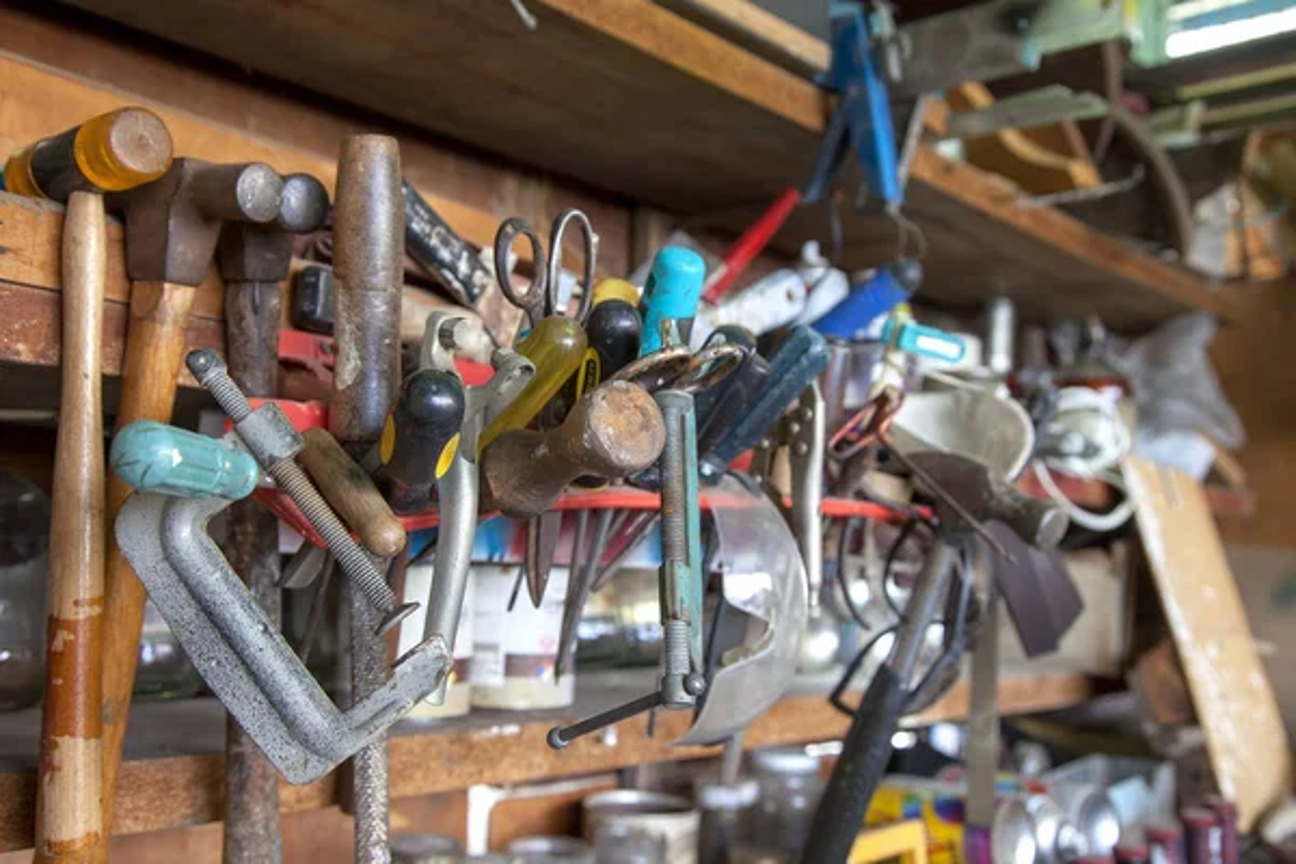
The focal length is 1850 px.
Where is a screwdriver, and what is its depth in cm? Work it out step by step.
Location: (420, 439)
Endpoints: (396, 513), (441, 370)
Apparent size = √((441 − 396)² + (513 − 370)²) = 150 px
True size ≈ 6.9 cm
Depth = focal length × true size ÷ apparent size = 1850 × 6.9 ÷ 150 = 85.1 cm
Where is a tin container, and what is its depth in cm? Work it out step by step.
Location: (517, 642)
Endpoints: (506, 567), (525, 709)
Apparent size = √((525 − 506)² + (709 − 567)²) = 143 px
True size ≈ 9.6 cm
Depth = focal length × true size ÷ apparent size = 1850 × 9.6 ÷ 143 = 124.2 cm
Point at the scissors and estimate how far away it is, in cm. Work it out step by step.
Location: (545, 266)
Endpoints: (528, 329), (564, 210)
Apparent size = √((564 − 528)² + (329 − 210)²) = 124 px
True size ≈ 6.6 cm
Depth = focal length × true size ÷ apparent size = 1850 × 6.6 ÷ 124 = 98.5 cm
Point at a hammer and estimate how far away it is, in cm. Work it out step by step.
Location: (152, 366)
Endpoints: (100, 845), (191, 158)
Apparent size = √((191 − 100)² + (845 − 158)²) = 693 px
True size ≈ 35.2 cm
Depth = focal length × true size ÷ apparent size = 1850 × 35.2 ÷ 693 = 94.0 cm
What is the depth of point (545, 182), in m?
1.55
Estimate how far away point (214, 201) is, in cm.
93.2
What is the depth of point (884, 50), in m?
1.41
